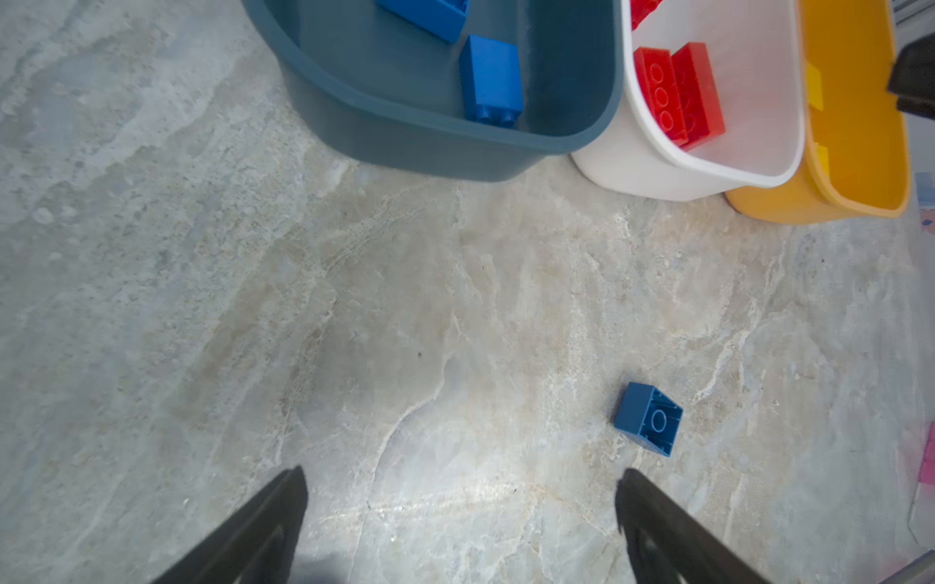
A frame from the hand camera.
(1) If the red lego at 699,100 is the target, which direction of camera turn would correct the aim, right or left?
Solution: Right.
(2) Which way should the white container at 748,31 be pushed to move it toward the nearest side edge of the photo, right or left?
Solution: Right.
